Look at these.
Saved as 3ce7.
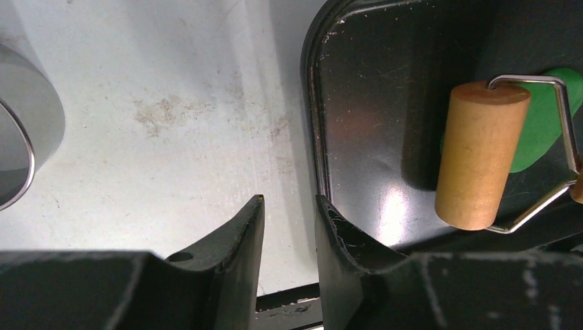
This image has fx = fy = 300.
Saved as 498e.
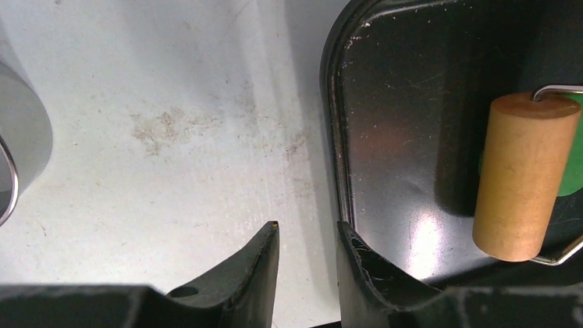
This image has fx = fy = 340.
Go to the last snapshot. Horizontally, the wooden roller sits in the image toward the right.
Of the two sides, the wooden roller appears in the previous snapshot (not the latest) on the right.
